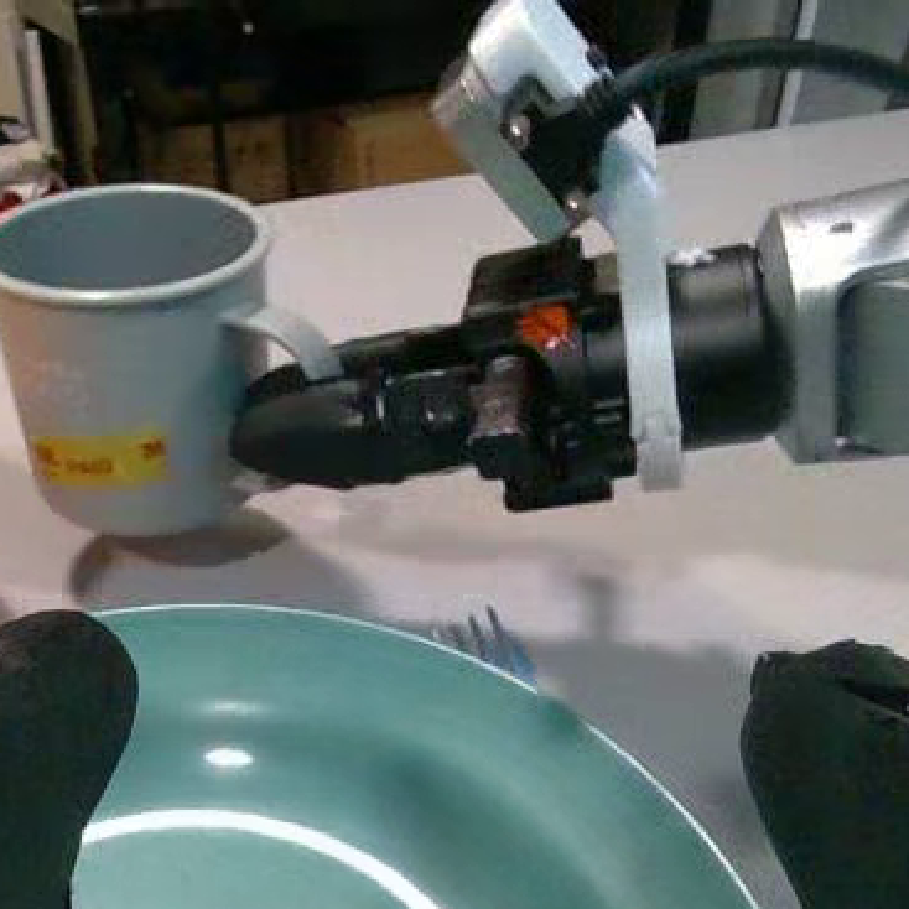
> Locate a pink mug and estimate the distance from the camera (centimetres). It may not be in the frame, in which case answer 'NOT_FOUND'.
NOT_FOUND
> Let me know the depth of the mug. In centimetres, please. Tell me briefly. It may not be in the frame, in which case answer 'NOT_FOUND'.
25.9cm.
